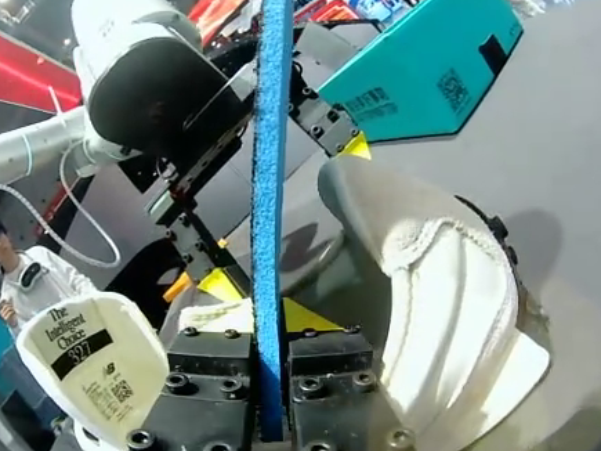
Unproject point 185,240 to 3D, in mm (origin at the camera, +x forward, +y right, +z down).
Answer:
(170, -70, 10)

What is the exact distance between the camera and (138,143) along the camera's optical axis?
0.144 metres

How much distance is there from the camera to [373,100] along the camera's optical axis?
39.8 cm

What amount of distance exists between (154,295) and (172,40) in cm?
273.8

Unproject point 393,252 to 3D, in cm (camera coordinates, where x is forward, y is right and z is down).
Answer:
(8.6, 2.8, 0.8)

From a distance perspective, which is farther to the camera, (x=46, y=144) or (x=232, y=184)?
(x=232, y=184)

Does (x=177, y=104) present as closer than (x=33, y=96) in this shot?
Yes

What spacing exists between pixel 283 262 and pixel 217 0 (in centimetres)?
671.6

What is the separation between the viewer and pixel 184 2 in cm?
441.7

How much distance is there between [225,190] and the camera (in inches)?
97.87

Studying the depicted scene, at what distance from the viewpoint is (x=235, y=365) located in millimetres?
68

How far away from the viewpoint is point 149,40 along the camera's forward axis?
3.93 inches

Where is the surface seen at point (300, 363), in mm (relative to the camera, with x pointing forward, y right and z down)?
(73, 1, 37)

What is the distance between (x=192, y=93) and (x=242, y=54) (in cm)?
260.4

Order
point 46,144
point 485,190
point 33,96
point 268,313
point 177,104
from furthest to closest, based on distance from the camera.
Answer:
point 33,96 > point 46,144 > point 485,190 > point 177,104 > point 268,313

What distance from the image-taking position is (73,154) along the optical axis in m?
0.499

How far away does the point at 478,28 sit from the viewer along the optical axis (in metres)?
0.281

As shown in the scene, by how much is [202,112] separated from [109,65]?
66 mm

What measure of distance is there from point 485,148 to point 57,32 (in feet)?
20.886

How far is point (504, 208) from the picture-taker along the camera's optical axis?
0.179 m

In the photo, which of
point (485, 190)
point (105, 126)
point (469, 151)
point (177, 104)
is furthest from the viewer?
point (469, 151)

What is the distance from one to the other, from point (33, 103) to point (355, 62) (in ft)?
20.140

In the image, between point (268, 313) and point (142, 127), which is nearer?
point (268, 313)
